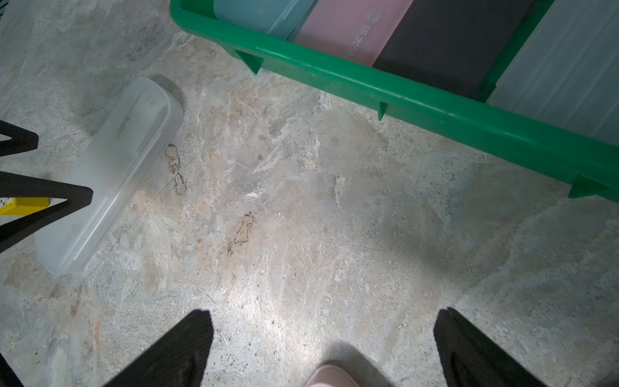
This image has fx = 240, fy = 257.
[request] At what distance from the camera does pixel x=275, y=204 appear?
[reply] 0.205 m
[request] Tell me the distance from the camera to pixel x=568, y=216.
[reply] 0.142 m
[request] Depth-wise, which is further back, pixel x=550, y=205 or pixel x=46, y=99?
[reply] Pixel x=46, y=99
[request] How far off is pixel x=338, y=198 from whoever took this picture?
[reply] 0.189 m
[request] Depth reading at pixel x=374, y=161?
[reply] 0.183 m
[request] How far off is pixel x=302, y=4 from whoever took this picture?
[reply] 0.208 m
